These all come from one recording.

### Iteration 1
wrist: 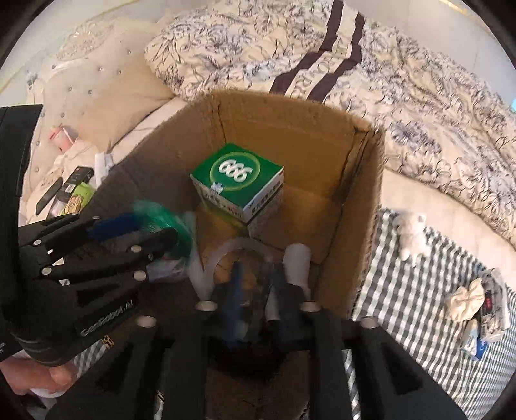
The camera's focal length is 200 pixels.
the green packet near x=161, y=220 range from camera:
6.0 inches
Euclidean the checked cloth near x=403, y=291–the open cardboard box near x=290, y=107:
10.9 inches
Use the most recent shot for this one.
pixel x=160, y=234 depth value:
5.4 inches
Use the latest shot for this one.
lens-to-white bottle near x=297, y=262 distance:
8.5 inches

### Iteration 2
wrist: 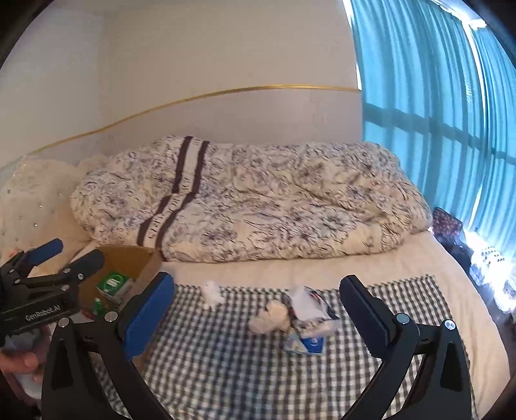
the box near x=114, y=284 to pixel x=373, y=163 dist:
37.7 inches
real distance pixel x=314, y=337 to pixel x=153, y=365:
12.8 inches

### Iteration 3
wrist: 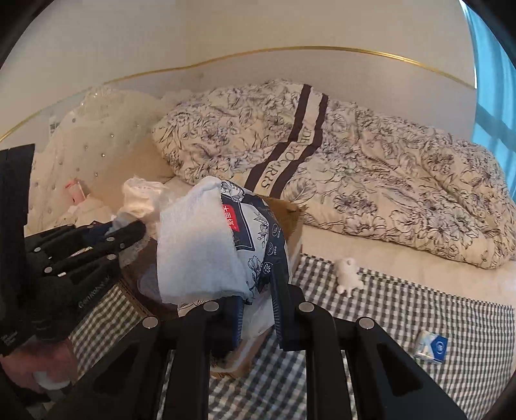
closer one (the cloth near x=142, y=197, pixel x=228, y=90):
The cloth near x=142, y=197

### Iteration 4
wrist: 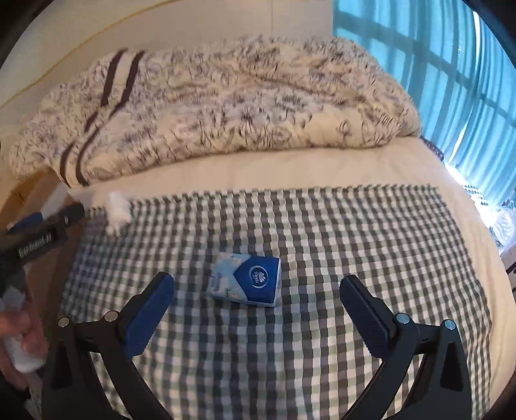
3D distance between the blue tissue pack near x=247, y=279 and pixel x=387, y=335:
6.2 inches
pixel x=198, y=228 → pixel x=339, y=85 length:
17.9 inches
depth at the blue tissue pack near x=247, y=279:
7.8 inches
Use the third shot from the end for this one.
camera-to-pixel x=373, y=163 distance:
26.8 inches
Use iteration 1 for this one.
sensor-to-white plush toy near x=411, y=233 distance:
8.5 inches
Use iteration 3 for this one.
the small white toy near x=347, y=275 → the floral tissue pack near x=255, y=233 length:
11.8 inches
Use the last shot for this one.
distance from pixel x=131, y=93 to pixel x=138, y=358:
30.4 inches
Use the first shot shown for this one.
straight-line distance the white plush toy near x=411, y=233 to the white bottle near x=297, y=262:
6.8 inches
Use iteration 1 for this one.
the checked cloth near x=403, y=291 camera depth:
8.1 inches
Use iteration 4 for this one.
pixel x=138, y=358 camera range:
6.0 inches
